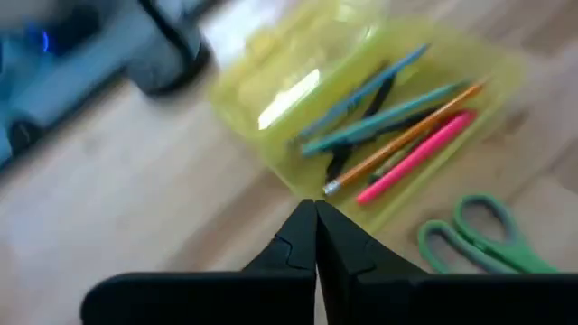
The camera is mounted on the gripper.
Relative to my fingertips, how far to the side is the orange pencil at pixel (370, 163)? Use a full sentence.
Answer:
Compared with the fingertips, the orange pencil sits off to the side by 65 millimeters right.
Which way should you move, and how far in each direction, so you point directly at the scissors at pixel (504, 257)? Use a full sentence.
Answer:
Getting the TCP in line with the scissors at pixel (504, 257) takes 151 millimeters right and 85 millimeters down.
Along the gripper's pointing direction, would the orange pencil lie beyond a 120 millimeters advance? True or false?
Answer:
True
